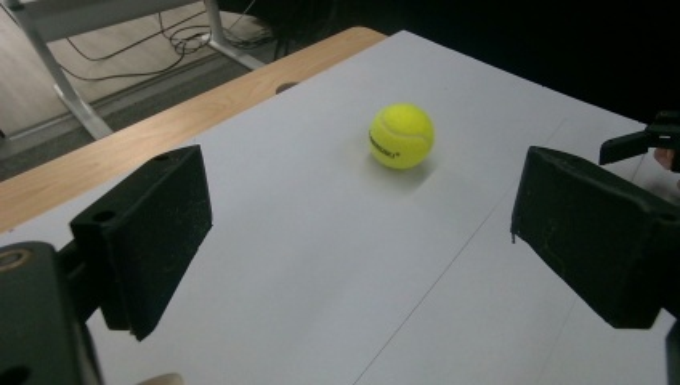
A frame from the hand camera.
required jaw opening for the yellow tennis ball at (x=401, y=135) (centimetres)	6.3
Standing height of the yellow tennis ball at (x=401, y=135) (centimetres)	6.3
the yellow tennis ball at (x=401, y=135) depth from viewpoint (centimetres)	33.1
